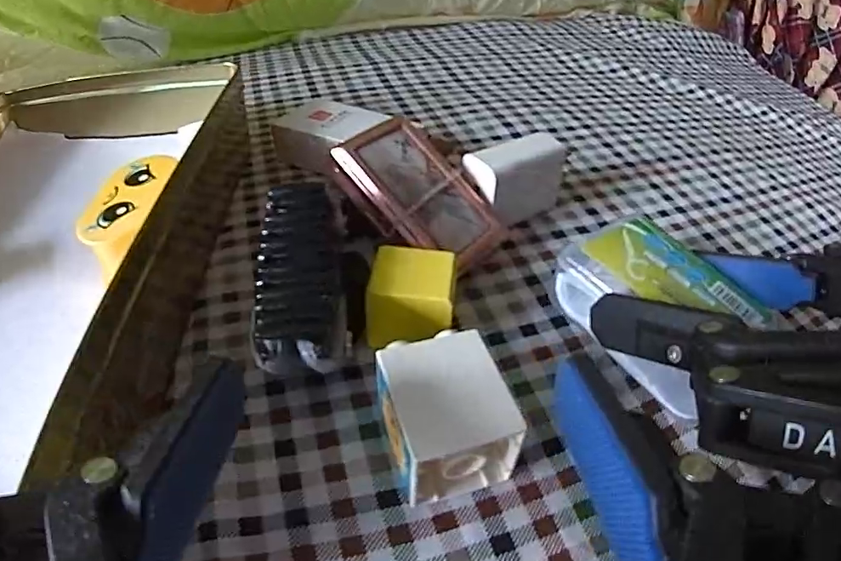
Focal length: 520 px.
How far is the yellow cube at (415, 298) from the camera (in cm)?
17.1
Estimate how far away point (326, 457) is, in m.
0.148
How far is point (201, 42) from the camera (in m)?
0.421
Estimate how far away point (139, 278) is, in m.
0.151
